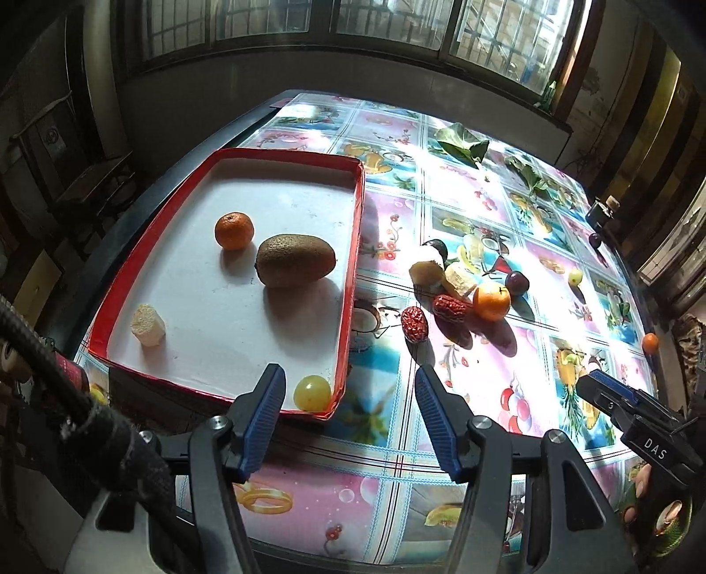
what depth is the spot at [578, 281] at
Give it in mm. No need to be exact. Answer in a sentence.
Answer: Measured from the camera, the spot at [578, 281] is 267 millimeters away.
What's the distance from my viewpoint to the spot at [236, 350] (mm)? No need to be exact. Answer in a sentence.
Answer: The camera sees the spot at [236, 350] at a depth of 182 millimeters.
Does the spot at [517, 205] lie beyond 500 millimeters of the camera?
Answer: no
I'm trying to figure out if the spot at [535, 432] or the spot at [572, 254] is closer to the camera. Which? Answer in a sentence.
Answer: Between the spot at [572, 254] and the spot at [535, 432], the nearer to the camera turns out to be the spot at [535, 432].
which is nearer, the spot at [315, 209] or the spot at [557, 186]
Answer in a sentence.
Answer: Depth-wise, of the spot at [315, 209] and the spot at [557, 186], the nearer is the spot at [315, 209].
